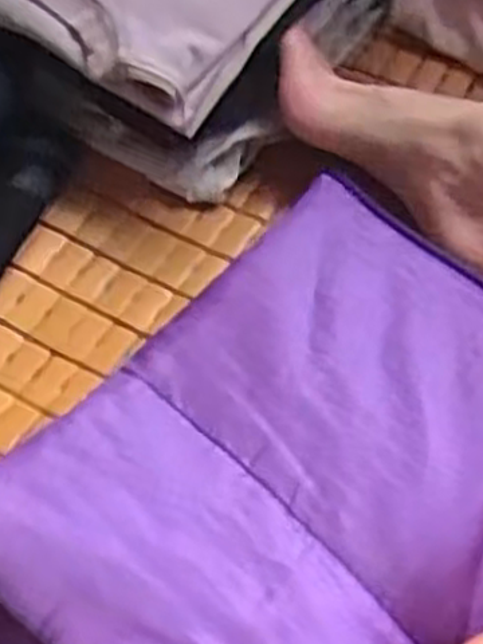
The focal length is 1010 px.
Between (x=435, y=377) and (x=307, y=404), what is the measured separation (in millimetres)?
65

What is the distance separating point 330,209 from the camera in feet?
1.806

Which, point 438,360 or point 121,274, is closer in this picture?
point 438,360

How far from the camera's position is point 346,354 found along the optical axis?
50.6 centimetres

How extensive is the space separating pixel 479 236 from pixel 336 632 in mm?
244

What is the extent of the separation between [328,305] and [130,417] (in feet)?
0.378

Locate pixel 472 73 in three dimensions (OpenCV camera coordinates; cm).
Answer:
(15.6, -16.8, 68.0)

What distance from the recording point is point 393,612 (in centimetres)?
45.8

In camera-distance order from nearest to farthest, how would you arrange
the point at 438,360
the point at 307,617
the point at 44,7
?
the point at 307,617, the point at 438,360, the point at 44,7

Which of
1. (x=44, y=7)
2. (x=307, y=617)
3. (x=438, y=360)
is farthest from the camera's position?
(x=44, y=7)

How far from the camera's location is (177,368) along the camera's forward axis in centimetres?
51.8

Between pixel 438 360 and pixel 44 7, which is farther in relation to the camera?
pixel 44 7

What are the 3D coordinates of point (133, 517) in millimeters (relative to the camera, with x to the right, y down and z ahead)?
(-51, 92, 479)

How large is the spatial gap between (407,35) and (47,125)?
254mm

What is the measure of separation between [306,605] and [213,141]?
312mm

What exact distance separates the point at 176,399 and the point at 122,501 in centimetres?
5.9

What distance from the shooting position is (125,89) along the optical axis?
58.9cm

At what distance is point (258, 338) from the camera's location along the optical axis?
20.33 inches

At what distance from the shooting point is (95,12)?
1.934ft

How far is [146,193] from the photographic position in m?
0.661

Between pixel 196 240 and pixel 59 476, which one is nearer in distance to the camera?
pixel 59 476

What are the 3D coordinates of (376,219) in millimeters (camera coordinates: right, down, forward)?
(74, -56, 549)

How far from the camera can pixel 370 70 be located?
70.7 centimetres
